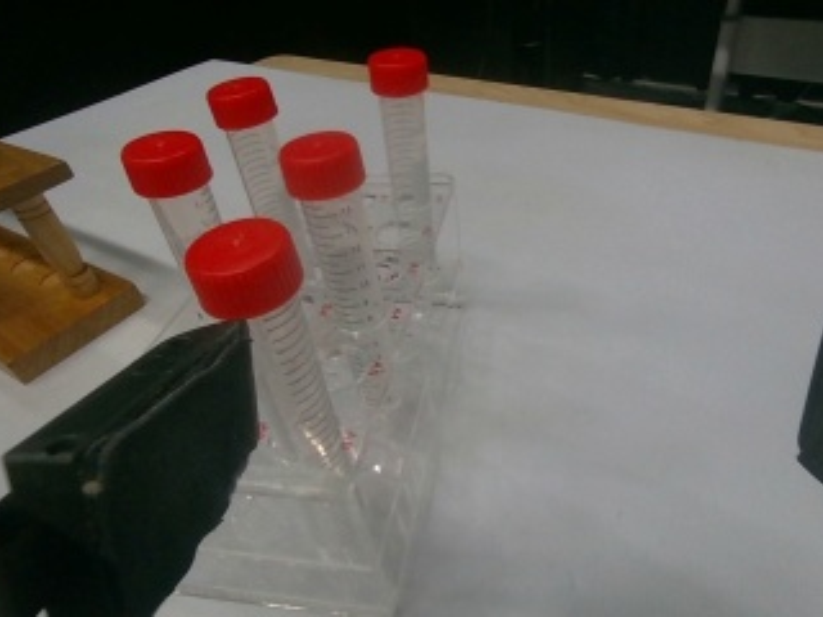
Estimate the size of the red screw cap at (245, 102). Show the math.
Real span ≈ 1.9 cm
Edge pixels: (214, 112), (270, 94)
Span in pixels = √((270 - 214)² + (112 - 94)²) = 59 px
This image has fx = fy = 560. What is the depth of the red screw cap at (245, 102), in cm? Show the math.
Depth = focal length × real span / span in pixels = 560 × 1.9 / 59 = 18.0 cm
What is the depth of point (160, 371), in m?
0.070
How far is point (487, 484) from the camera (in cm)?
20.6
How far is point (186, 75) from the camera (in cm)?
63.4
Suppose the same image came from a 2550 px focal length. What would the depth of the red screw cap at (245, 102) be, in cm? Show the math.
Depth = focal length × real span / span in pixels = 2550 × 1.9 / 59 = 82.1 cm
